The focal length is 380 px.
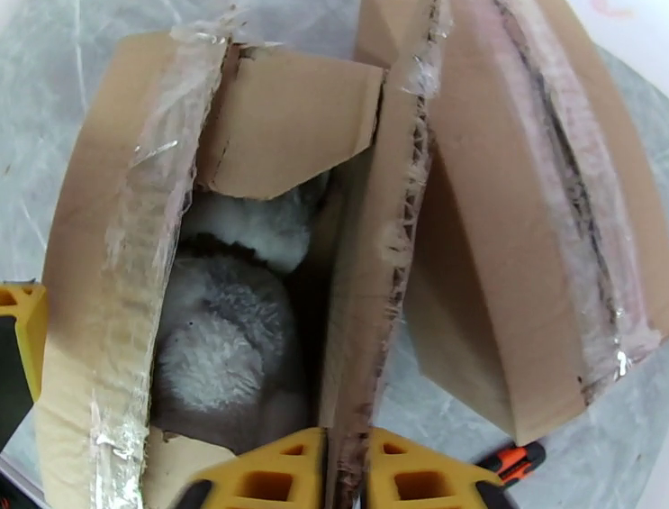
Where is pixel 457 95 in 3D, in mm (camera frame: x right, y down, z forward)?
(51, -66, 141)

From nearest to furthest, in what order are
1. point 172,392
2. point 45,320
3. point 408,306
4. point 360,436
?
point 360,436 < point 45,320 < point 172,392 < point 408,306

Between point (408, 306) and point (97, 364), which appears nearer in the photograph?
point (97, 364)

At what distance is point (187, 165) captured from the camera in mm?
125

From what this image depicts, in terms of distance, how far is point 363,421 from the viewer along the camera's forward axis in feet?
0.22

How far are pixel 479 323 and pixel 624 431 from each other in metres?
0.35

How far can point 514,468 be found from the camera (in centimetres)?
27.0

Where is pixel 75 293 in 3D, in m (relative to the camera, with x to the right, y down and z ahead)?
(-0.101, 0.015, 0.121)

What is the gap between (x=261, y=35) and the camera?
32.0 centimetres

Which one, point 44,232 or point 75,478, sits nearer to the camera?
point 75,478

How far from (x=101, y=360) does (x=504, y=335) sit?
0.15 metres

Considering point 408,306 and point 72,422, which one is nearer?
point 72,422

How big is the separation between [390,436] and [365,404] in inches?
0.84

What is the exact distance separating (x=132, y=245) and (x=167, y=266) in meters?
0.02

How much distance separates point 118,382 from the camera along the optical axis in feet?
0.39

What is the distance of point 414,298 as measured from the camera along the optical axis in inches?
9.74

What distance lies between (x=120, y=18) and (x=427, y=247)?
424 mm

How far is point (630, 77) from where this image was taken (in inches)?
13.62

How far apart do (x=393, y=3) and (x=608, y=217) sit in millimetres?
140

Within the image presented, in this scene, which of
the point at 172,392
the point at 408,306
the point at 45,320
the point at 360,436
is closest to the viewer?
the point at 360,436

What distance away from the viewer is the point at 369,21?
0.521 ft

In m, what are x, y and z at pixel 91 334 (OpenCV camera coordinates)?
(-0.093, 0.031, 0.119)

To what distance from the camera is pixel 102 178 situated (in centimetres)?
12.6
